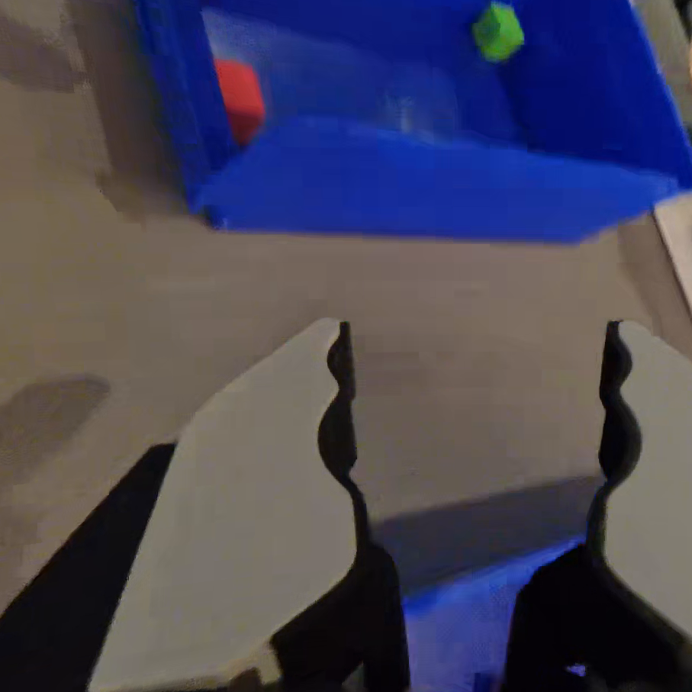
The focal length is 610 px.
(1) Is the distance from the camera to the surface at (454,334) greater than the distance to the surface at (558,40)?
Solution: No
(2) Which one is closer to the lens, the surface at (441,297) or the surface at (337,449), in this image?
Solution: The surface at (337,449)
(3) Between the surface at (571,94) and the surface at (402,338), which is at greater depth?
Solution: The surface at (571,94)
(4) For this image, is the surface at (506,77) less than 70 cm away from the camera?
Solution: Yes
(5) Give an estimate of the distance between the surface at (558,40) and the surface at (441,297). Report lengths in centimetres.
Solution: About 23.6 cm
(6) Taking depth into account, what's the distance between the surface at (337,449) and the surface at (506,77), in centimetres?
Solution: About 44.9 cm
